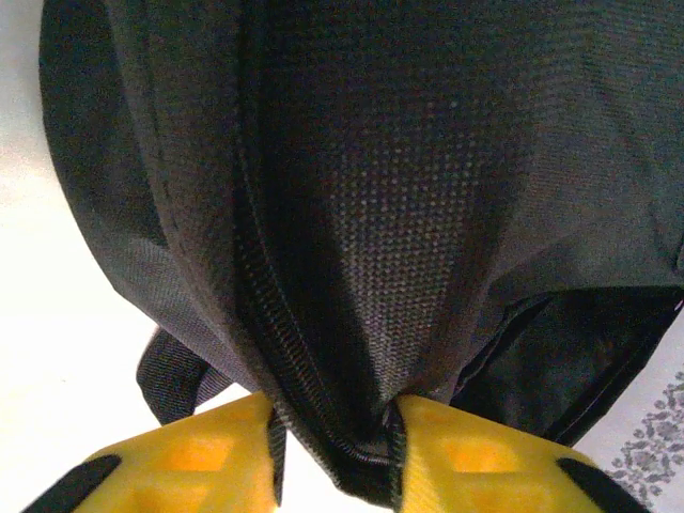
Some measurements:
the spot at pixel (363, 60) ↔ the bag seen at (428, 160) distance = 19 mm
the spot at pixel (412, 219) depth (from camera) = 73 mm
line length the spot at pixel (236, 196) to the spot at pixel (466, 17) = 44 mm
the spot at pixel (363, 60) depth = 64 mm
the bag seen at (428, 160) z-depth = 69 mm
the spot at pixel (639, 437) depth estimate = 686 mm
